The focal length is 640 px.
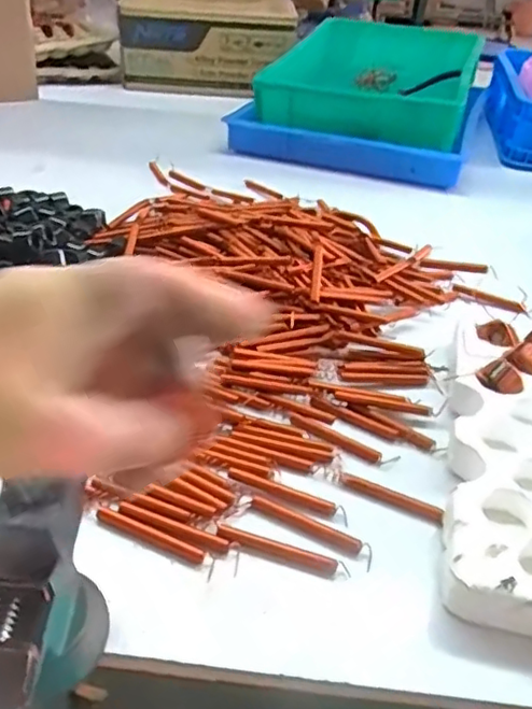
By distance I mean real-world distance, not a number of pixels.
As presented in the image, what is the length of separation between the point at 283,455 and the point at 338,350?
0.441 feet

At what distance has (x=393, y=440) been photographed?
46.0cm

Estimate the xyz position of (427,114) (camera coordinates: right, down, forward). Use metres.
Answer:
(0.216, -0.322, 0.869)

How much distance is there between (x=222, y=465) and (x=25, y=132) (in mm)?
840

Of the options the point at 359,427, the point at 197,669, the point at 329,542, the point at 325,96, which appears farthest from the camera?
the point at 325,96

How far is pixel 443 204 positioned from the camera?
0.881 m

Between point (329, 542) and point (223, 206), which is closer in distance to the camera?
point (329, 542)

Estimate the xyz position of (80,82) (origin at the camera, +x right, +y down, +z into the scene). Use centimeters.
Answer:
(-34.7, -50.9, 120.5)

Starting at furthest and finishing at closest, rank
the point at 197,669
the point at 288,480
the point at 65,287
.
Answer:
the point at 288,480, the point at 197,669, the point at 65,287

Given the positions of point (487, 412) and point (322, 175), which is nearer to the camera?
point (487, 412)

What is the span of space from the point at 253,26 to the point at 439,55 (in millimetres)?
336

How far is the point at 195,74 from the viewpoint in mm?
1196

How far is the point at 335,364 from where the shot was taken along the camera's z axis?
1.717ft

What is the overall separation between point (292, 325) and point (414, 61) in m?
0.839

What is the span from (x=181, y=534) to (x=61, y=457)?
0.593 feet

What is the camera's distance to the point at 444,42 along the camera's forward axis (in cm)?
114.7

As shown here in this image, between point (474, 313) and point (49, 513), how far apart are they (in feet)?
1.510

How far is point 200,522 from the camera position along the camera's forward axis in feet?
1.252

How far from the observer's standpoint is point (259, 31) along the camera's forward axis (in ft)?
3.806

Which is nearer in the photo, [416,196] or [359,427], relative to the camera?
[359,427]

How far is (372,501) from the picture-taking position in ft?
1.352

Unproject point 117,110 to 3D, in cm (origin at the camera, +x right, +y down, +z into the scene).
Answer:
(-26.0, -42.9, 113.3)

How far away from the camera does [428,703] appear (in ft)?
1.037
